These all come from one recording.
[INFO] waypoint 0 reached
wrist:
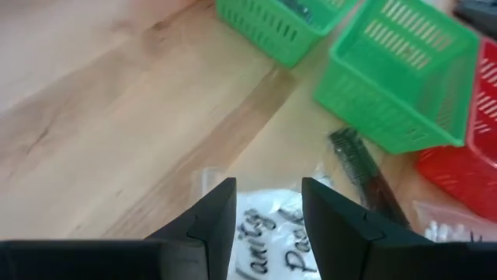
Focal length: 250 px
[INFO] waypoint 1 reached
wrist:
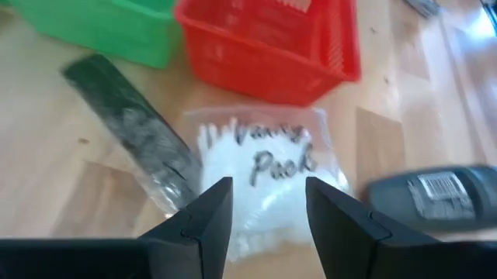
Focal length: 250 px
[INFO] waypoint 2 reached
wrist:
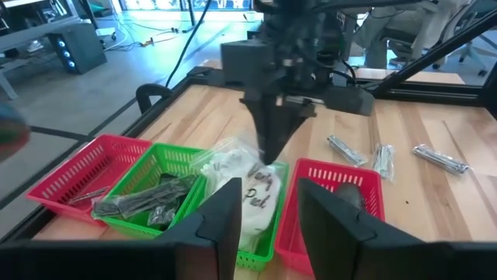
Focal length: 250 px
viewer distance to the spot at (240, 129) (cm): 54.3
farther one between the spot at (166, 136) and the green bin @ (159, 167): spot at (166, 136)
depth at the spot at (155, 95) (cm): 65.2
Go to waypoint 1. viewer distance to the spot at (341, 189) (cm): 14.2
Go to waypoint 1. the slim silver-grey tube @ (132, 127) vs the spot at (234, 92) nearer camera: slim silver-grey tube @ (132, 127)
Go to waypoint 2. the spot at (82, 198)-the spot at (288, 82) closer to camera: spot at (288, 82)
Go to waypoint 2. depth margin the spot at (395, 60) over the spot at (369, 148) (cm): 174.9
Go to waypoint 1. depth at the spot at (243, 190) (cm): 12.8
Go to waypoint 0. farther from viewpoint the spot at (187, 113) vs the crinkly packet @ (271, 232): spot at (187, 113)
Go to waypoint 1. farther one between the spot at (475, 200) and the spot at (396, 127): spot at (396, 127)
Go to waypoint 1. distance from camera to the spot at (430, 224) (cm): 15.7
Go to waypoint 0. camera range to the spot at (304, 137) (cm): 20.9
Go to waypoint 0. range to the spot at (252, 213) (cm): 13.8
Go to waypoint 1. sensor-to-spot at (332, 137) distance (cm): 19.5
